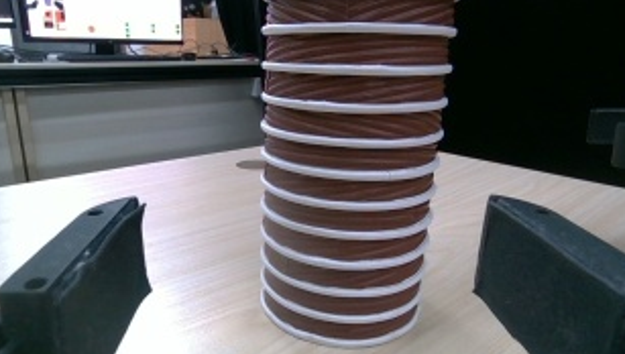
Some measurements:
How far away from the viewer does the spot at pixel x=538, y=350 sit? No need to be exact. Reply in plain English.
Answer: Close to 8 centimeters.
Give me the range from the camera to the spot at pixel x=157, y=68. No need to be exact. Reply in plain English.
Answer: Depth: 130 centimeters.
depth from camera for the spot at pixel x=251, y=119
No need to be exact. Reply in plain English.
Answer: The spot at pixel x=251, y=119 sits about 179 centimeters away.
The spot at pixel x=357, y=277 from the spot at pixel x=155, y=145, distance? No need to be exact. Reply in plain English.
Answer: That's roughly 146 centimeters.
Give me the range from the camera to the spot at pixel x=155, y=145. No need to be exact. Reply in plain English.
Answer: The depth is 153 centimeters.
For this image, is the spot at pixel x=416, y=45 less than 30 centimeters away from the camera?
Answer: Yep.
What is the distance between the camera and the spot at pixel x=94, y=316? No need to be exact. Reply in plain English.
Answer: Roughly 7 centimeters.
